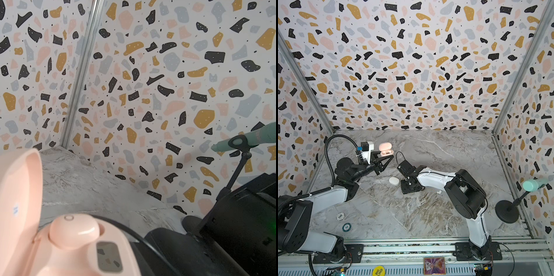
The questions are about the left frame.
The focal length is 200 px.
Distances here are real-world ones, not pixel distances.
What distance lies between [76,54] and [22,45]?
0.919 ft

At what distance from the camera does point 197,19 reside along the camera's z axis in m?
0.73

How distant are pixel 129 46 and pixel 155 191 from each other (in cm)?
53.4

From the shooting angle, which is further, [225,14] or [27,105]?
[225,14]

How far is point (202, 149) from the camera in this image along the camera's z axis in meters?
0.77

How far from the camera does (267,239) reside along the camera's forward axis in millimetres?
174

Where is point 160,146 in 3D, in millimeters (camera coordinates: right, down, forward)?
(74, 31, 800)

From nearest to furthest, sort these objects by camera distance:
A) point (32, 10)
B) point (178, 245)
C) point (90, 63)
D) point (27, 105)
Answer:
1. point (178, 245)
2. point (32, 10)
3. point (27, 105)
4. point (90, 63)

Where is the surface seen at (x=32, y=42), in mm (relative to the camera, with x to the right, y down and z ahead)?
(-305, -263, 518)

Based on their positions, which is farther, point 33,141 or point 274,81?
point 274,81

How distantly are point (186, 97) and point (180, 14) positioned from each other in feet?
0.85

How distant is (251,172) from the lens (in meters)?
0.76

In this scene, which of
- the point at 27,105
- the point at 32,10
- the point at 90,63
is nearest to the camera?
the point at 32,10

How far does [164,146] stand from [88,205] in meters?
0.38

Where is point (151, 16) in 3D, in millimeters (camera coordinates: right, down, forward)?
(38, -400, 747)

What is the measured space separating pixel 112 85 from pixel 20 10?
0.42 m

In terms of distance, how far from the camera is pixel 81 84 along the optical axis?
81.1 centimetres

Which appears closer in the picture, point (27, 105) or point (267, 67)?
point (27, 105)

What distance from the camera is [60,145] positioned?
869 mm

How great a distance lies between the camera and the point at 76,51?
0.74 m

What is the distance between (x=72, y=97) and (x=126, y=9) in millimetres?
365

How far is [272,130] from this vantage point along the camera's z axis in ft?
1.78

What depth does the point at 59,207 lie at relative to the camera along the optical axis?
47.2 cm
